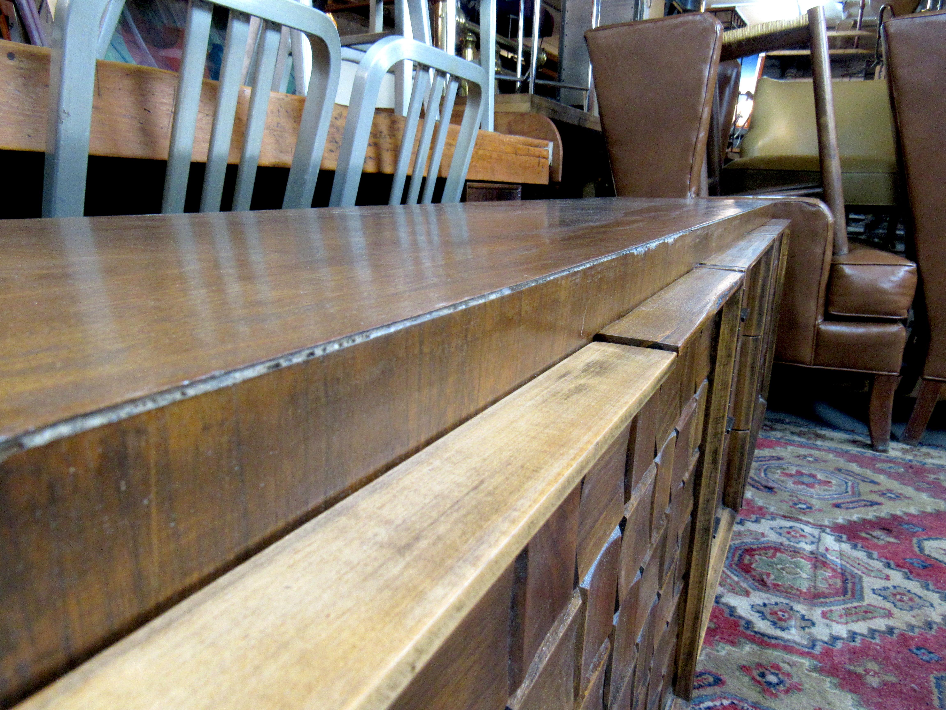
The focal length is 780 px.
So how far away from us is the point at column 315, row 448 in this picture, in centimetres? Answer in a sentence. The point at column 315, row 448 appears at a camera distance of 62.4 centimetres.
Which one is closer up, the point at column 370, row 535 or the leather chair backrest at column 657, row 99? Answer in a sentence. Of the leather chair backrest at column 657, row 99 and the point at column 370, row 535, the one nearer the lens is the point at column 370, row 535.
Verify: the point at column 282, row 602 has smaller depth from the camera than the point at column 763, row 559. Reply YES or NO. YES
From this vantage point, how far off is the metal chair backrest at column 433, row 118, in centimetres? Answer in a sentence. The metal chair backrest at column 433, row 118 has a depth from the camera of 167.8 centimetres.
